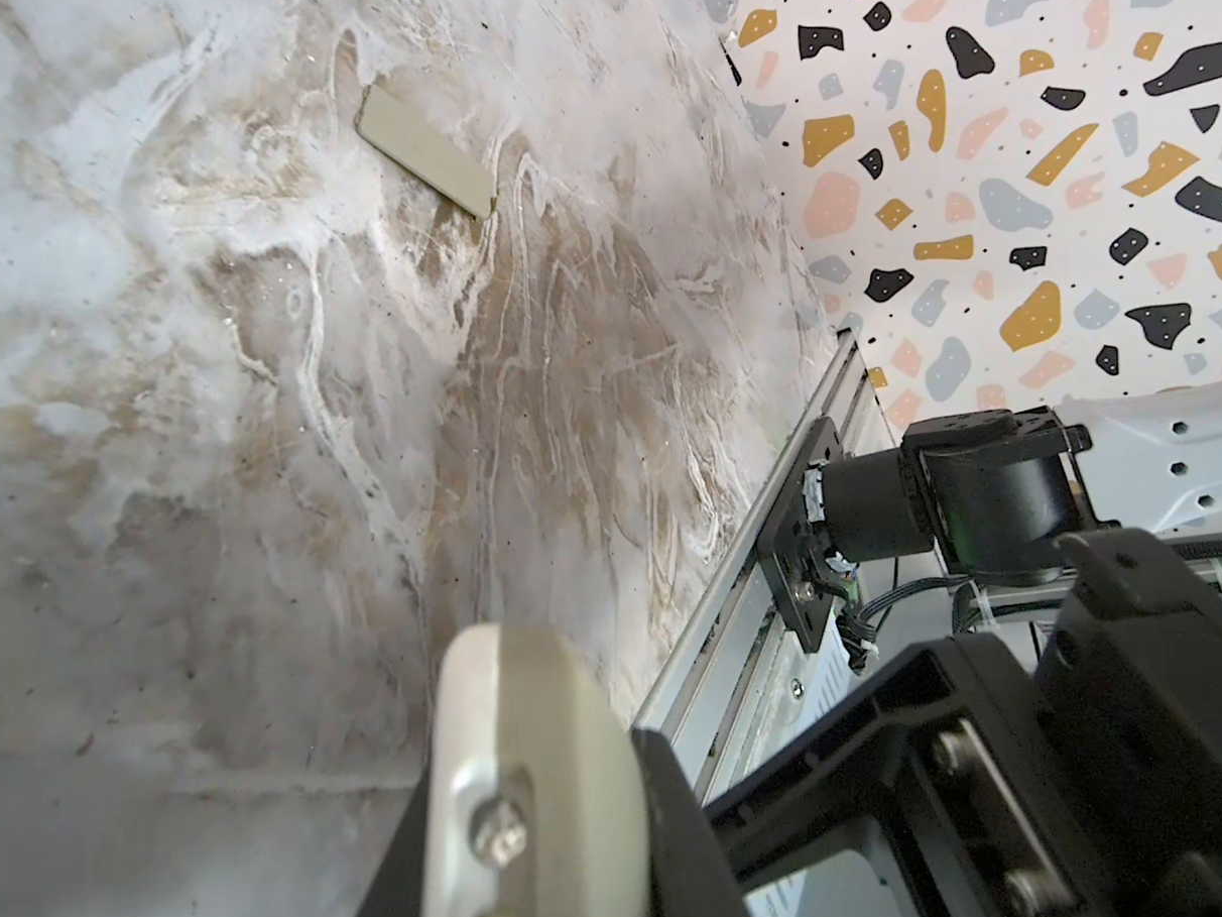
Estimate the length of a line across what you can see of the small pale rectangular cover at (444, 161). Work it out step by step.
True size: about 5.9 cm
Endpoints: (362, 104), (495, 198)
Size in pixels = sqrt((495 - 362)^2 + (198 - 104)^2) = 163 px
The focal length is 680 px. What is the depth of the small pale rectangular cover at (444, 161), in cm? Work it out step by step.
Distance = focal length * true size / size in pixels = 680 * 5.9 / 163 = 24.6 cm
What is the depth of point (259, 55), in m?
0.21
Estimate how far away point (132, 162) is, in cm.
16.8
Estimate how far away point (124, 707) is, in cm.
13.6
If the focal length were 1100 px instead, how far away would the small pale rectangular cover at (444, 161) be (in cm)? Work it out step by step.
Distance = focal length * true size / size in pixels = 1100 * 5.9 / 163 = 39.8 cm
